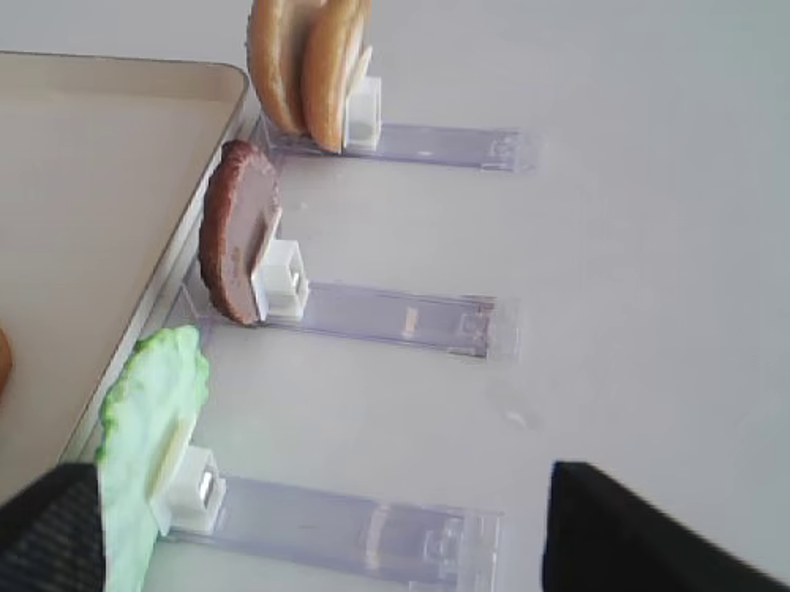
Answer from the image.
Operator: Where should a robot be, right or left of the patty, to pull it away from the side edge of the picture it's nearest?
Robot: right
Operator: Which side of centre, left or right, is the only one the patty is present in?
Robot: left
